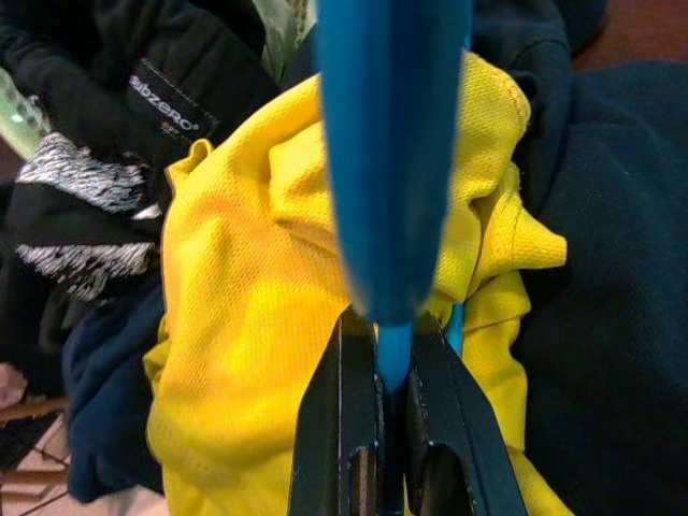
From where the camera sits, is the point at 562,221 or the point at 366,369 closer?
the point at 366,369

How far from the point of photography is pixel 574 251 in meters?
0.137

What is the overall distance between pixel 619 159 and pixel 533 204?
1.23 inches

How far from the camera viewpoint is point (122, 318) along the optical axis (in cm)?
26.3

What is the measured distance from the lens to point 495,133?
0.126 meters

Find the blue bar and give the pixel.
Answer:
[392, 161]

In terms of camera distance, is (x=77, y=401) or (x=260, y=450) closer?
(x=260, y=450)

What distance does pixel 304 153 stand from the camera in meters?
0.121

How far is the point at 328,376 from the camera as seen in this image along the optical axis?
0.077 meters

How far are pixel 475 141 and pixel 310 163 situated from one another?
0.049m

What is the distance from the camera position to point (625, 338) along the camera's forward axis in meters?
0.122

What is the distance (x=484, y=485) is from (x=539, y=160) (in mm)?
120

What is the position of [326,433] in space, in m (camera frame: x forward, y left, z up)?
(0.067, 0.003, -0.028)

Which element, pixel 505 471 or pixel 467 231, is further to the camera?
pixel 467 231

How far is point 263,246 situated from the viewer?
0.136 meters

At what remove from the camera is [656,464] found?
118 mm

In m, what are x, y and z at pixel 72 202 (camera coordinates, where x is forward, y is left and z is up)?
(0.231, 0.143, 0.025)
